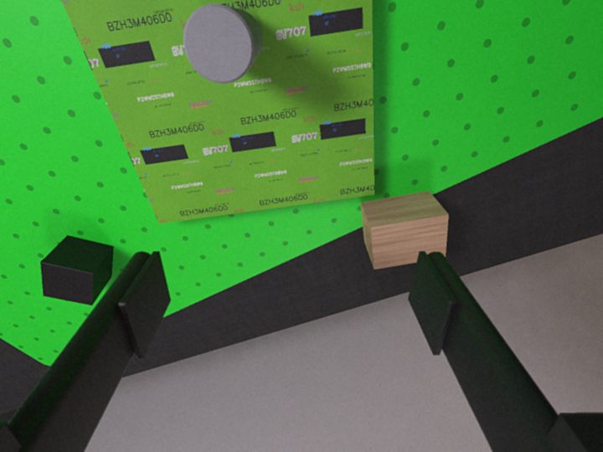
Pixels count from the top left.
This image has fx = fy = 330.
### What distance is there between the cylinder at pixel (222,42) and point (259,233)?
around 0.143 metres

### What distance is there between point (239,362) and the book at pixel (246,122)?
around 0.581 metres

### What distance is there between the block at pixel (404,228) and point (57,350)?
around 0.325 metres

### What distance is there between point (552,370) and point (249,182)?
around 0.493 metres

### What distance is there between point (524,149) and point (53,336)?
around 0.403 metres

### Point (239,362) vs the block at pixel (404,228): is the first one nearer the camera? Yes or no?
no

